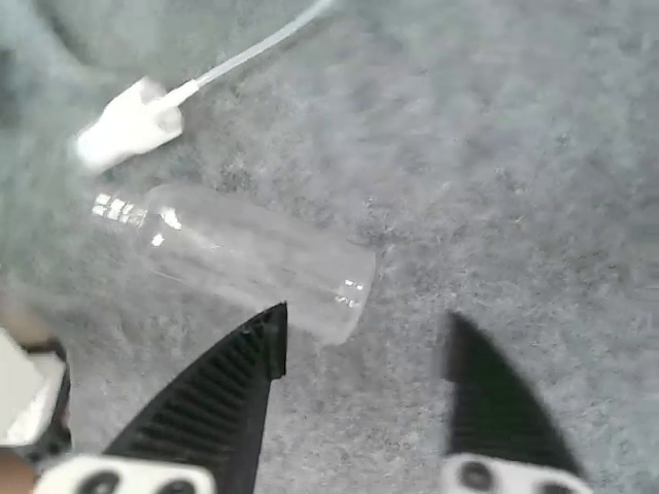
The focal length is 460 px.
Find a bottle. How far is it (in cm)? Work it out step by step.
Location: (228, 247)
Edge pixels: (98, 194), (364, 303)
Size in the image = √((364 − 98)² + (303 − 194)²) = 287 px
Real size ≈ 13.2 cm
Depth = focal length × real size / size in the image = 460 × 13.2 / 287 = 21.2 cm
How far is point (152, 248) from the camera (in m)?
0.219
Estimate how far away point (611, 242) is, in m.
0.212
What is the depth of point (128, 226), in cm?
21.5
